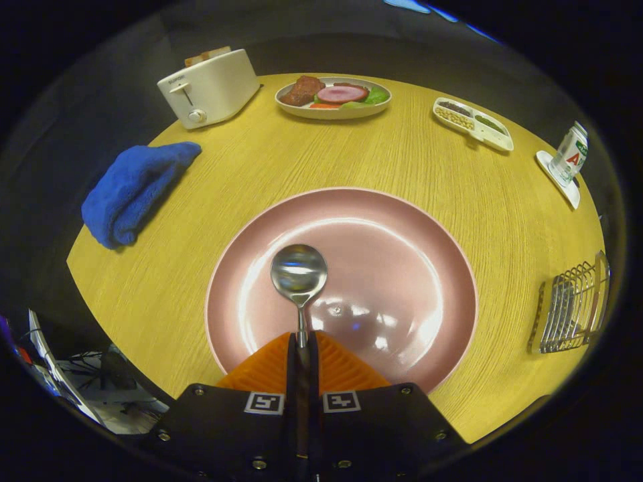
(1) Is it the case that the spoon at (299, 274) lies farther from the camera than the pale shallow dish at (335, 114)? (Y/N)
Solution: N
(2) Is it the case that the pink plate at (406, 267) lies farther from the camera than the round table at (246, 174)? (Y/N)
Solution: N
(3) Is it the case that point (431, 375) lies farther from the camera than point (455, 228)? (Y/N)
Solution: N
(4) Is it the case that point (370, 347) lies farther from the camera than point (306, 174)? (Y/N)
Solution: N
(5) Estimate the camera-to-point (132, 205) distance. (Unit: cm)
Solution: 17.2 centimeters
